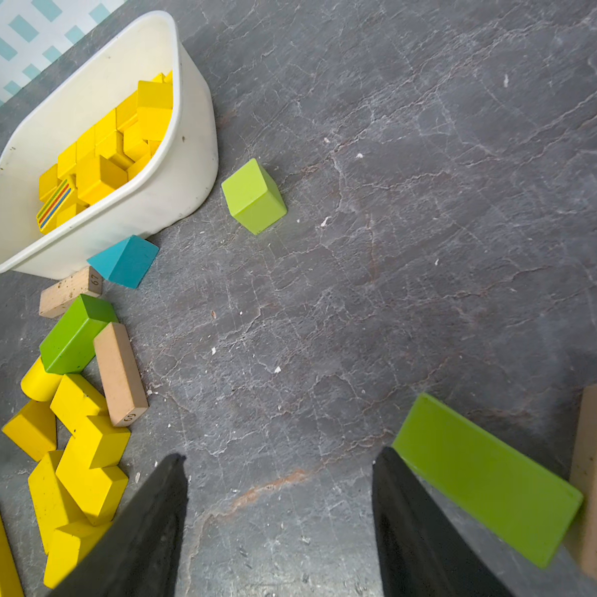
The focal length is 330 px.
the green block at pixel (500,486) how wide
1. 2.8 centimeters
2. 5.9 centimeters

1

Estimate the camera's range to the green block at pixel (500,486).
1. 12.5 centimeters
2. 6.4 centimeters
3. 24.3 centimeters
4. 47.2 centimeters

1

